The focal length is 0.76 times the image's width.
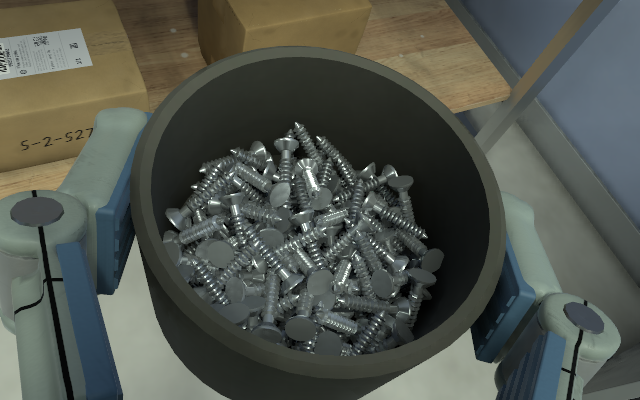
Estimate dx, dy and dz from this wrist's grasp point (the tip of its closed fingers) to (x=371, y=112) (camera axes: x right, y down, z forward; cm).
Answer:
(1.6, -2.6, 1.4)

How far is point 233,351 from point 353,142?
8.5 cm

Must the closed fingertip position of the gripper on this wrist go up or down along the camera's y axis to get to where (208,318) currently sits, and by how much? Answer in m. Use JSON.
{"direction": "down", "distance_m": 0.020}

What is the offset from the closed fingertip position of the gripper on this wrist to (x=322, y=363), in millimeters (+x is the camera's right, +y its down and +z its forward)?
(1, 28, -40)

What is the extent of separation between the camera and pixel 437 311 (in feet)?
0.397

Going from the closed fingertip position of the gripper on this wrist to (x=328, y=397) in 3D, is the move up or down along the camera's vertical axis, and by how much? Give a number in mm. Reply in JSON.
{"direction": "down", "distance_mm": 42}

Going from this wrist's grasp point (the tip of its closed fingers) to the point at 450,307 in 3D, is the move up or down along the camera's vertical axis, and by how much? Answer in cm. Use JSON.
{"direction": "down", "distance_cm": 2.3}

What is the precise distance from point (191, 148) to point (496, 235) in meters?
0.079

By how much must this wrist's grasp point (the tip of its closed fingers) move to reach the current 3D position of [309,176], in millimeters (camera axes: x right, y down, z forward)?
(-2, -7, 15)

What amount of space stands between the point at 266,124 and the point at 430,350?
0.083m

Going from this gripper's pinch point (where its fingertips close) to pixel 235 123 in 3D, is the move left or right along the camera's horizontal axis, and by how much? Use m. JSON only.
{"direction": "left", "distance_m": 0.023}

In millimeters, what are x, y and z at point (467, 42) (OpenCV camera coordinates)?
(329, -351, 1094)

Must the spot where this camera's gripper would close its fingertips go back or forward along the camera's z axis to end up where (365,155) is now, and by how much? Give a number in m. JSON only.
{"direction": "forward", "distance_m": 0.029}

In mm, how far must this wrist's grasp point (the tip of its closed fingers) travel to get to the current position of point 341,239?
12

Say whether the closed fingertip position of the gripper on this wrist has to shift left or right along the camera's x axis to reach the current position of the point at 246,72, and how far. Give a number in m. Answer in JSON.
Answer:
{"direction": "left", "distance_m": 0.018}

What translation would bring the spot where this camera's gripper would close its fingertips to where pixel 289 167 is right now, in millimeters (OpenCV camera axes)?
(-8, -10, 13)

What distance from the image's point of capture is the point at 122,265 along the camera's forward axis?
4.00 inches

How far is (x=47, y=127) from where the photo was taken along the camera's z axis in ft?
2.210

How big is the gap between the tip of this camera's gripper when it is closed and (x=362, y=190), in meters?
0.020

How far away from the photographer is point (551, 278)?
0.105 meters
